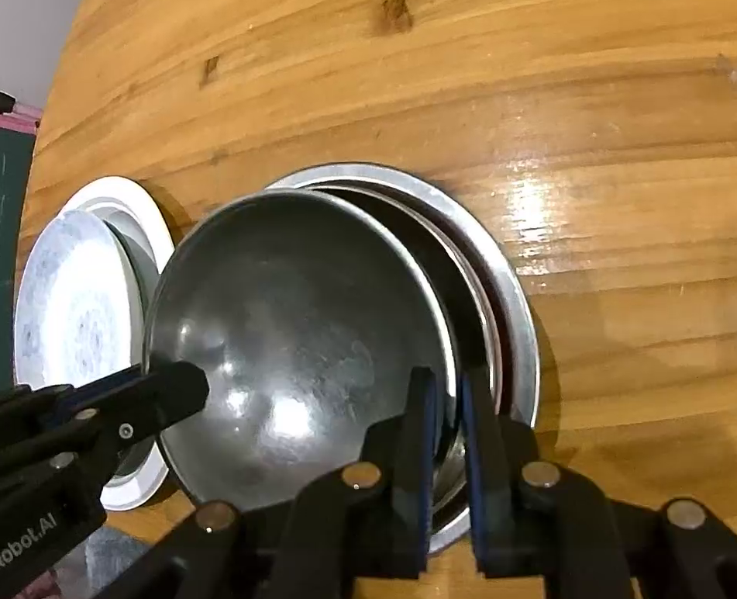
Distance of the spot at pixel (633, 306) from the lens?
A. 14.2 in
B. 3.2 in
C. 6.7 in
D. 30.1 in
C.

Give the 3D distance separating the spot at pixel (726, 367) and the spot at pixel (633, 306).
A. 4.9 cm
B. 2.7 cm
A.

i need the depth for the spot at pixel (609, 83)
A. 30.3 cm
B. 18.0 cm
B.

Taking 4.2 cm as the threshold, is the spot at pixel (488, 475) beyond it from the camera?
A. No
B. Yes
B.

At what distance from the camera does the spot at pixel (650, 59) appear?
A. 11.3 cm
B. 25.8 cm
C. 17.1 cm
C.

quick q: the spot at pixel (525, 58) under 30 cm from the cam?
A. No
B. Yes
B.

